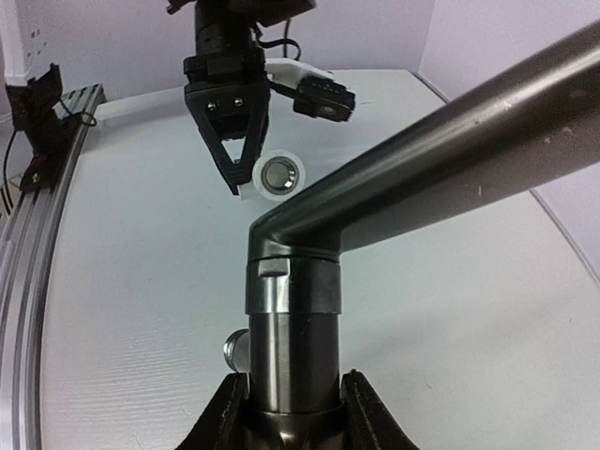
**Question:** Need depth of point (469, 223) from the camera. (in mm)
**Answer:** ~380 mm

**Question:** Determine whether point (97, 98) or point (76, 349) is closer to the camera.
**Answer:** Point (76, 349)

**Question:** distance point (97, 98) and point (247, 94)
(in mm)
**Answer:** ~504 mm

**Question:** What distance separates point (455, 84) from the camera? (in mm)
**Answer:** ~613 mm

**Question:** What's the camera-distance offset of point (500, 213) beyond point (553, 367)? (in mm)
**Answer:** ~143 mm

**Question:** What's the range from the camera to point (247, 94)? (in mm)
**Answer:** ~234 mm

